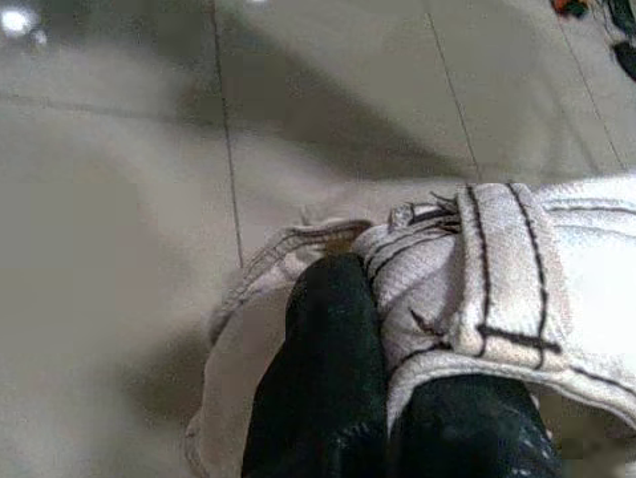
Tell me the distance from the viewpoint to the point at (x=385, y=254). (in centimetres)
around 8.1cm

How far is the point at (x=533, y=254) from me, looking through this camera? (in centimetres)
around 7.0cm

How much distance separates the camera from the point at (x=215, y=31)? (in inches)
around 40.1in

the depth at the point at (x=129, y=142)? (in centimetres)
around 86.0cm

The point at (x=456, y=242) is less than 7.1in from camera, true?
yes

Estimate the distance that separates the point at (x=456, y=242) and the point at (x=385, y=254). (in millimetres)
around 11mm

